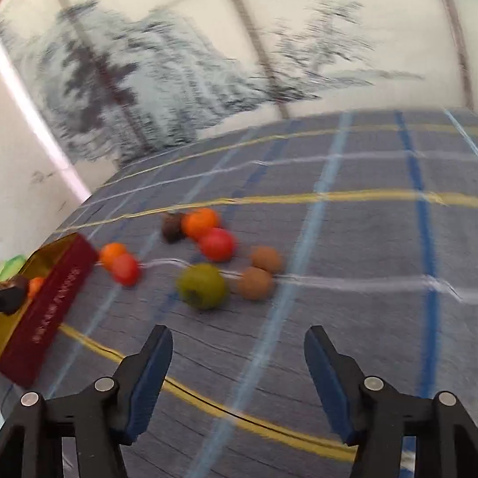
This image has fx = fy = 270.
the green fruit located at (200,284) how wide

From the image, the width of the green fruit located at (200,284) is estimated at 3.7 centimeters.

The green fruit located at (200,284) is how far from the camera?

From the lens, the green fruit located at (200,284) is about 19.6 centimeters away.

